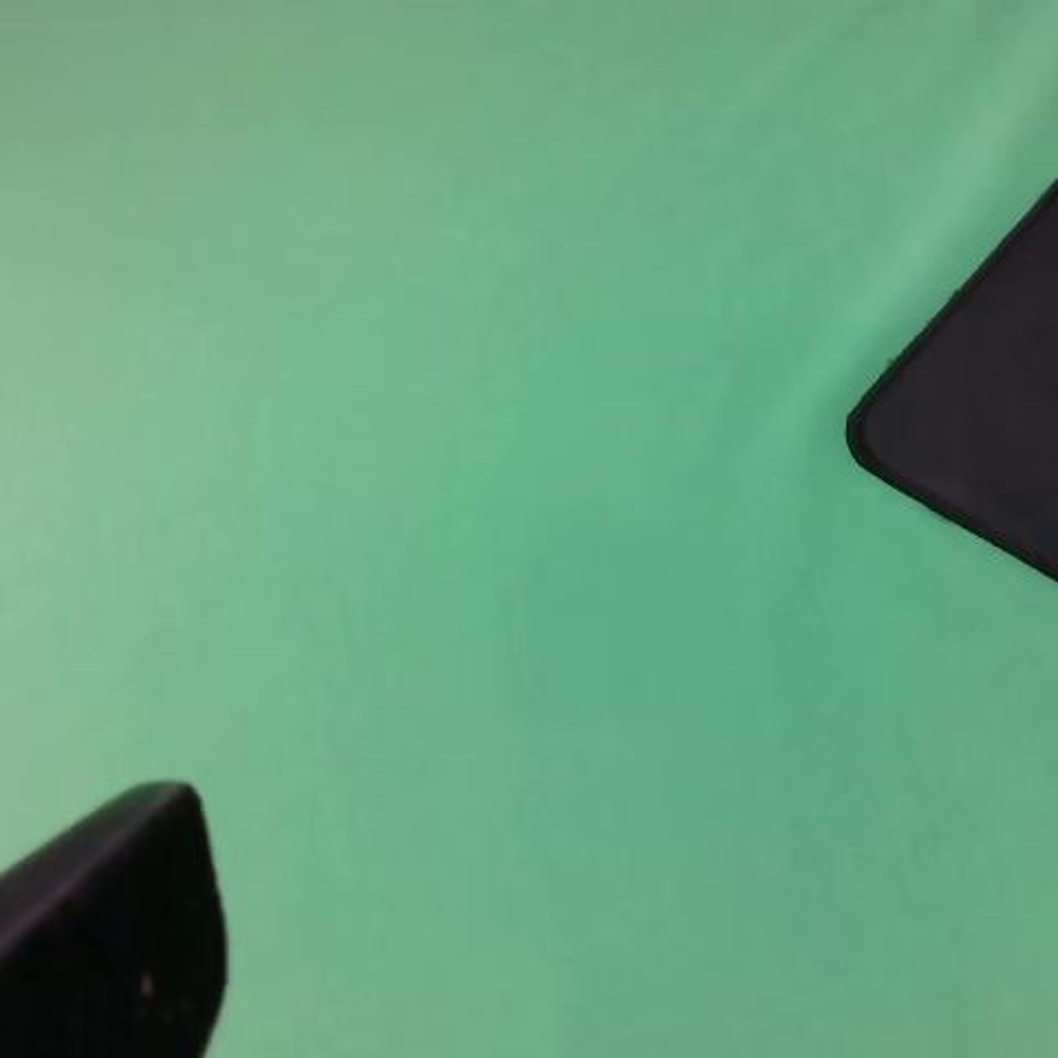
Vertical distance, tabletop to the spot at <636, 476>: 0.000 m
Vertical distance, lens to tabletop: 0.350 m
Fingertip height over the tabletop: 0.229 m
